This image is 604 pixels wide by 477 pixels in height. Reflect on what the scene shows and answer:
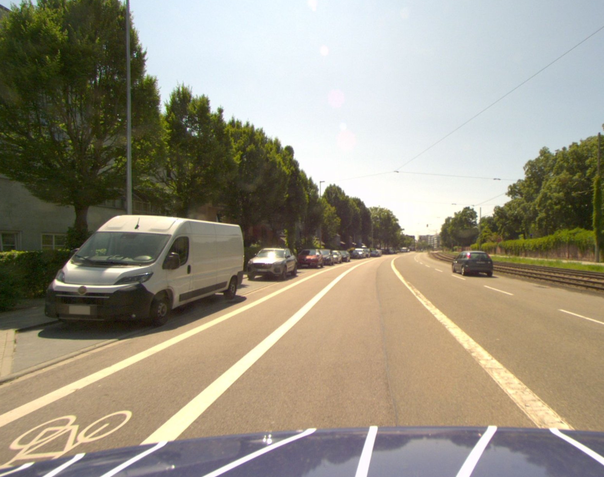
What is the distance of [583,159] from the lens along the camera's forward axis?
39.4m

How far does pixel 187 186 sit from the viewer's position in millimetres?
17427

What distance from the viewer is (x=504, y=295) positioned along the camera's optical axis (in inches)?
383

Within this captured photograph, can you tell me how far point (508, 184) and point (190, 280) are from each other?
6936 cm

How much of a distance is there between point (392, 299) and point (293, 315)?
284 cm

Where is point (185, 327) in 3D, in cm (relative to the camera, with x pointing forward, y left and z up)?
(859, 252, -204)

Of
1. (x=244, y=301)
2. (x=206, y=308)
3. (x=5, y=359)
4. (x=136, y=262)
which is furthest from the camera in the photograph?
(x=244, y=301)

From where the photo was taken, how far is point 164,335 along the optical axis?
7948mm

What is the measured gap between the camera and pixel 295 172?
3321 cm

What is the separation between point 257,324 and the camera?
844 cm

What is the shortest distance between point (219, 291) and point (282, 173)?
17.0 meters

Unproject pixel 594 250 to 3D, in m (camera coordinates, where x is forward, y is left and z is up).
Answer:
(29.49, -28.75, -1.07)

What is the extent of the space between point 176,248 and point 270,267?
943 centimetres

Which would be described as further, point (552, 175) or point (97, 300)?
point (552, 175)

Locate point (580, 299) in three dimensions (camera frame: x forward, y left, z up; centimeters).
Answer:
(873, -807, -175)

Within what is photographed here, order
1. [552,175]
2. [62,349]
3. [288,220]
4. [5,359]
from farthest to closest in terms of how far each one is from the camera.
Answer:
1. [552,175]
2. [288,220]
3. [62,349]
4. [5,359]

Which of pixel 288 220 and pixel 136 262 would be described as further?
pixel 288 220

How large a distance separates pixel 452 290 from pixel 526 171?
5514cm

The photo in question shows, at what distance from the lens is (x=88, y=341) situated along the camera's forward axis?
24.7 ft

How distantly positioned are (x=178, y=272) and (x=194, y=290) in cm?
85

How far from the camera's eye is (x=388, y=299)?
9.74 metres

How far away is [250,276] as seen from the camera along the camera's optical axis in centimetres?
1822

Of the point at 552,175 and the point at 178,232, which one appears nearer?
the point at 178,232
